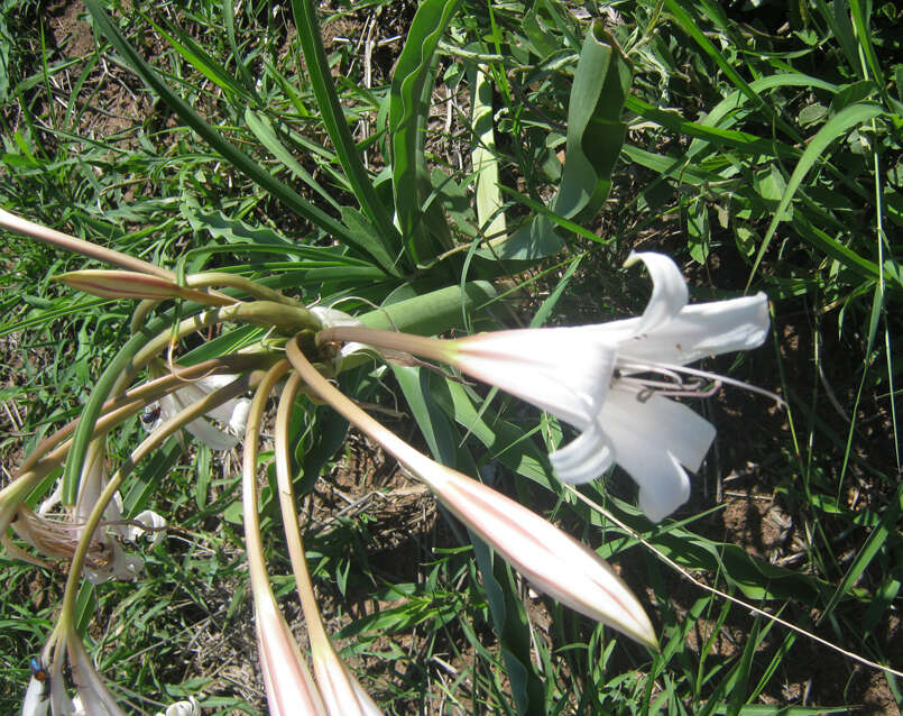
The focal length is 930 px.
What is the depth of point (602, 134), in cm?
44.7
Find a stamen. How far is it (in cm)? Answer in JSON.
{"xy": [697, 373], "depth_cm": 36.4}
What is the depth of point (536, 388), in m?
0.341
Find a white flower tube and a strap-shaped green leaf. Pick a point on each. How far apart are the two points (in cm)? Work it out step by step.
White flower tube: at (611, 381), depth: about 36.5 cm
Strap-shaped green leaf: at (582, 148), depth: about 45.5 cm
Offset in the image plane: about 11.1 cm
Depth offset = 45.5 - 36.5 = 9.0 cm
Distance = sqrt(offset in the image plane^2 + depth offset^2) = sqrt(11.1^2 + 9.0^2) = 14.3 cm
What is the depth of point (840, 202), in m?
0.503
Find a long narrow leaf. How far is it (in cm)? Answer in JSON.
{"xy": [809, 162], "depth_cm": 43.0}
